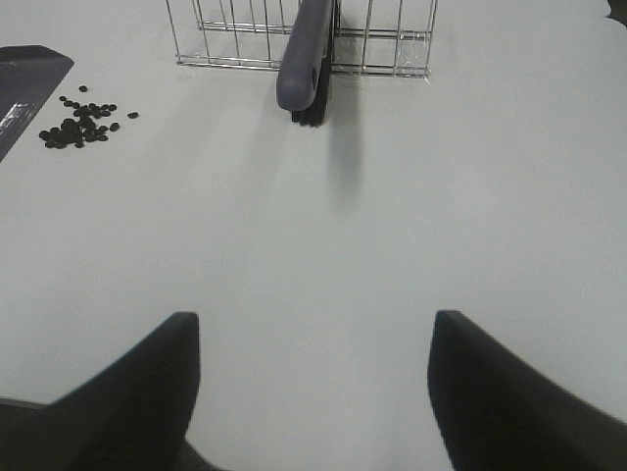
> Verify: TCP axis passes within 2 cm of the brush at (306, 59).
no
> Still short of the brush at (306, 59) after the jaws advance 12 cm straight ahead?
yes
